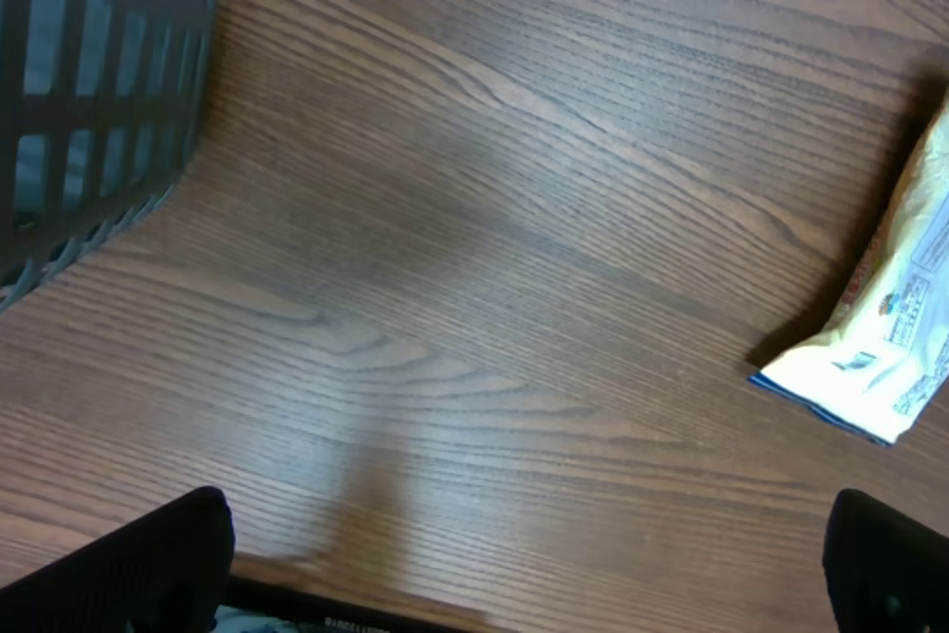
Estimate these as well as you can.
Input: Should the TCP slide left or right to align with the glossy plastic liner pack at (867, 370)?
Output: Relative to the end effector, the glossy plastic liner pack at (867, 370) falls on the right.
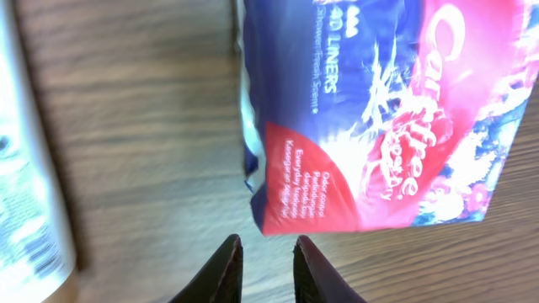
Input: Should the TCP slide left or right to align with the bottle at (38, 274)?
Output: Relative to the end effector, the bottle at (38, 274) falls on the left.
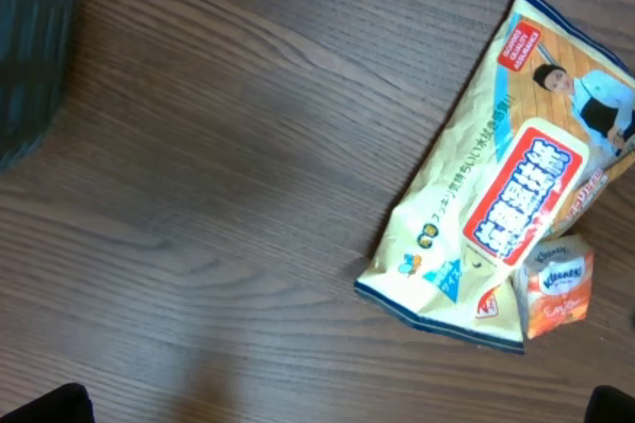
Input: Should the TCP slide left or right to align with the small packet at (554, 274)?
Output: Relative to the end effector, the small packet at (554, 274) falls on the right.
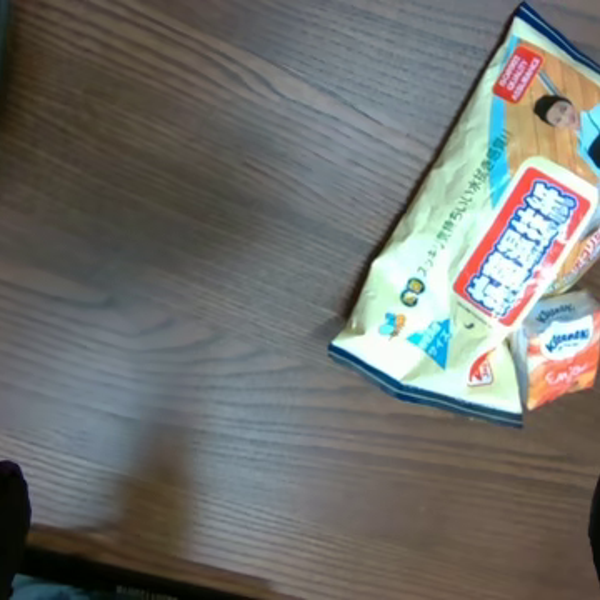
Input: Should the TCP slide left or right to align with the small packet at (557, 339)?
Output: Relative to the end effector, the small packet at (557, 339) falls on the right.
